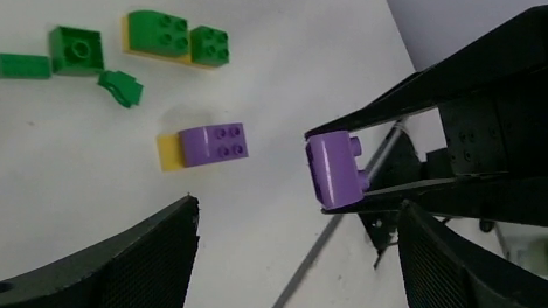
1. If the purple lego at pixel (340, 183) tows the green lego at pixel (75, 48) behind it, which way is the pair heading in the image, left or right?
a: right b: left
a
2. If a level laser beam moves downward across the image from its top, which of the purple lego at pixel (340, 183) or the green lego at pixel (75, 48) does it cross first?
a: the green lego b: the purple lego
a
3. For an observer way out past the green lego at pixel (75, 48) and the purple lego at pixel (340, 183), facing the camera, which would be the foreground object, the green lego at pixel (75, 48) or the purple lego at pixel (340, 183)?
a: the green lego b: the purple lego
a
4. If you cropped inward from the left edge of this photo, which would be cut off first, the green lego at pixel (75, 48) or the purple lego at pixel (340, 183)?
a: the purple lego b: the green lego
b
